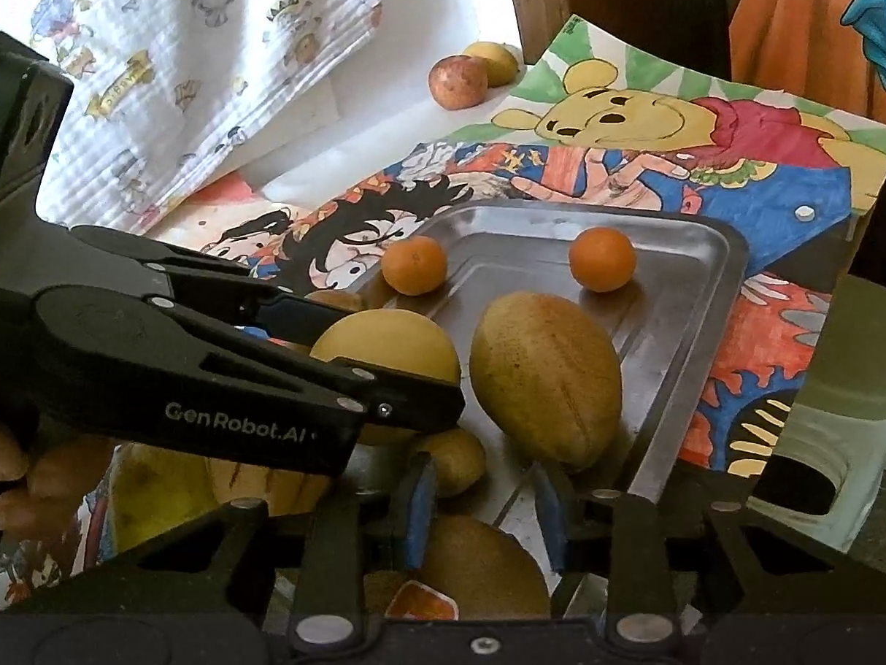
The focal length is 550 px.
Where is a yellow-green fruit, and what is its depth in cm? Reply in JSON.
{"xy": [542, 368], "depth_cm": 17.9}
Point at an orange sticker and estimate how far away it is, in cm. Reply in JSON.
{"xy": [416, 599], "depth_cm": 12.0}
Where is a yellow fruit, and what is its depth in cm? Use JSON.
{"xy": [501, 63], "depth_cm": 56.9}
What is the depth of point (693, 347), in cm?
20.8
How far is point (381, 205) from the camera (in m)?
0.411
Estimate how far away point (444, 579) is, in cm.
12.4
